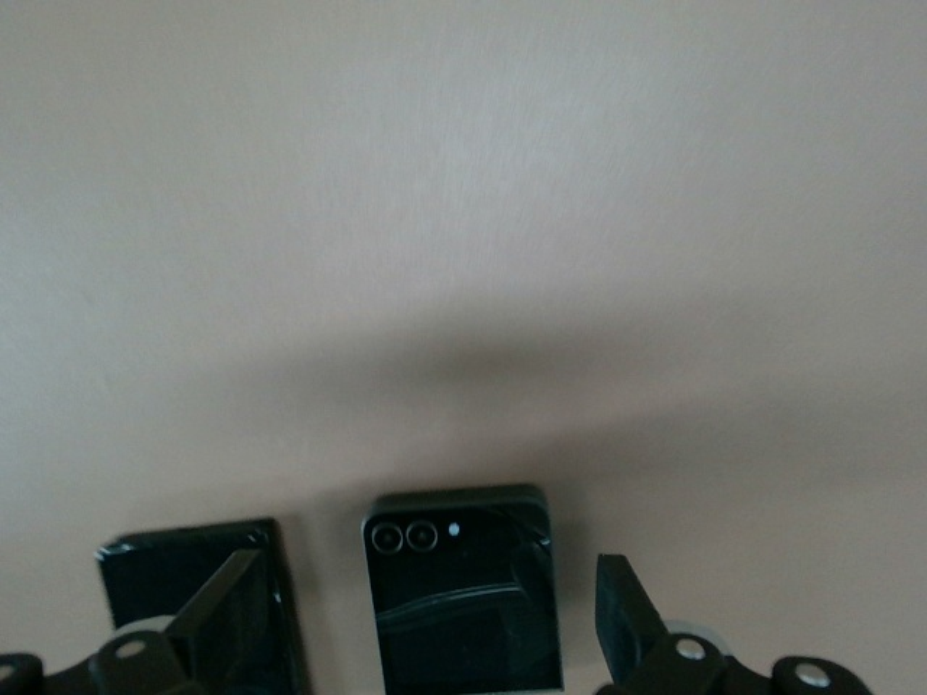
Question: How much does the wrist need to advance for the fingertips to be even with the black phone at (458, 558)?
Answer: Measured along the approach axis, the fingertips are short of the black phone at (458, 558) by 48 mm.

